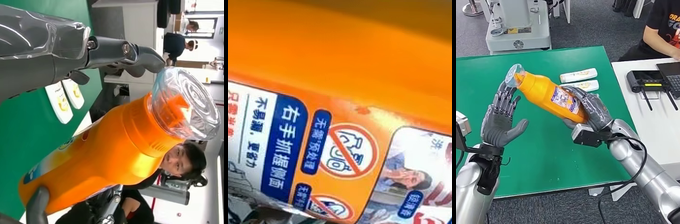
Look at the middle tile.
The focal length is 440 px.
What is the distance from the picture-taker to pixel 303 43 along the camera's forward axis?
0.112 metres

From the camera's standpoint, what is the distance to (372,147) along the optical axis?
0.378 ft

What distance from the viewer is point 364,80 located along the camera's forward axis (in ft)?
0.371

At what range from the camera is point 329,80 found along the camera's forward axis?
11.3 centimetres

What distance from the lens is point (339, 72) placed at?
113 mm

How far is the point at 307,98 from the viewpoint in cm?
11.3
